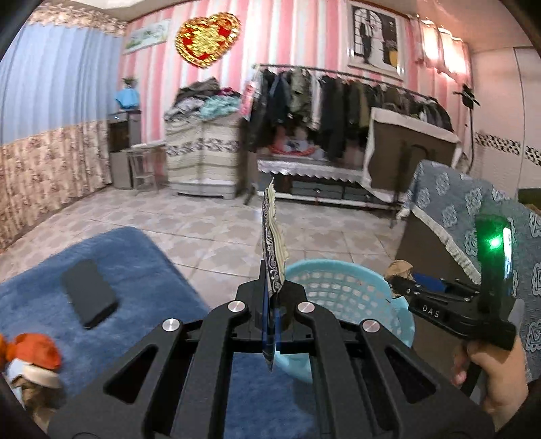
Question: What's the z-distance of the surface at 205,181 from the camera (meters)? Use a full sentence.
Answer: The distance from the camera to the surface at 205,181 comes out to 1.98 metres.

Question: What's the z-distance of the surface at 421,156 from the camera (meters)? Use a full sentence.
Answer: The distance from the camera to the surface at 421,156 comes out to 1.50 metres.

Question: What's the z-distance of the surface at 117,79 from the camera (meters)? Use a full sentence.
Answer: The distance from the camera to the surface at 117,79 comes out to 1.88 metres.

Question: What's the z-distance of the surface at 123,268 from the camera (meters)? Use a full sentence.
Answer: The distance from the camera to the surface at 123,268 comes out to 0.30 metres.

